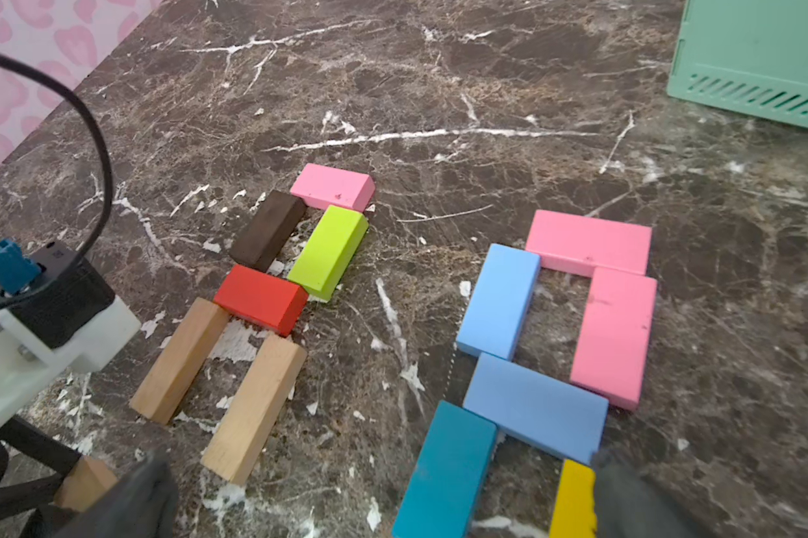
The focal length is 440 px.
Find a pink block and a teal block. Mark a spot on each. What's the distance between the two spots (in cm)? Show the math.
Pink block: pixel (332, 185), depth ≈ 32.8 cm
Teal block: pixel (445, 485), depth ≈ 19.9 cm
Difference in the image plane ≈ 15.4 cm
Depth difference = 32.8 - 19.9 = 12.9 cm
Total distance = √(difference in the image plane² + depth difference²) = √(15.4² + 12.9²) = 20.1 cm
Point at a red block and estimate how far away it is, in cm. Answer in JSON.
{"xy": [261, 298], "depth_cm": 29.2}
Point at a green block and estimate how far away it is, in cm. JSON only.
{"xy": [330, 252], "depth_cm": 29.6}
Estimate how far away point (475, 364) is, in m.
0.239
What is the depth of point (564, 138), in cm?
30.4
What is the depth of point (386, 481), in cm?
22.2
